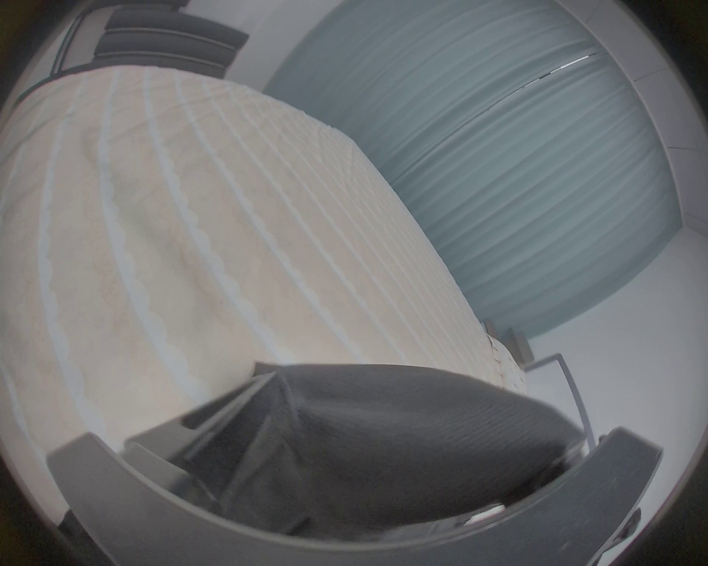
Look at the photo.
The z-distance from the camera to the spot at column 265, row 124 is 14 inches.
The vector from the spot at column 453, row 128 to the spot at column 265, row 124 has a length of 48 inches.
The range from the camera to the spot at column 213, row 221 is 7 inches.
The nearer to the camera, of the spot at column 203, row 225 and the spot at column 453, row 128, is the spot at column 203, row 225.
